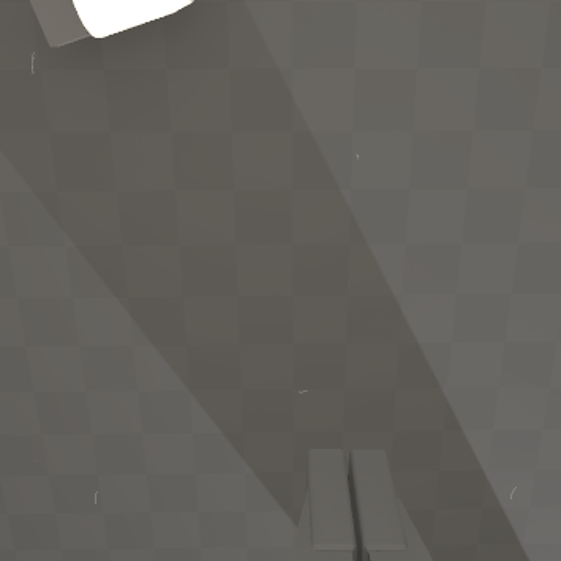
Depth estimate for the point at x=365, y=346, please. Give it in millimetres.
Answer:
198 mm.
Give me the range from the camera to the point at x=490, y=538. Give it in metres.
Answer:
0.233 m.
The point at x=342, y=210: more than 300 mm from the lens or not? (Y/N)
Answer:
N.
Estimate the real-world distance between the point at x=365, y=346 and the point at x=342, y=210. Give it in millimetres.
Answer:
49 mm.
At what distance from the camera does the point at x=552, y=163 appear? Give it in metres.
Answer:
0.172 m.
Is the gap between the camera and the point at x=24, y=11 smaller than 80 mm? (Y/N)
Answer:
N.
